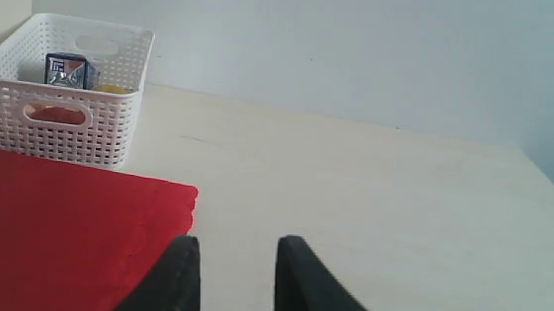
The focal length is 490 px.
On which side, left or right, of the fingers is the red cloth @ x=22, y=245?
[a] right
[b] left
-> b
What's the depth to the red cloth @ x=22, y=245?
[a] 18.5 centimeters
[b] 53.0 centimeters
[c] 26.3 centimeters
[d] 37.3 centimeters
-> d
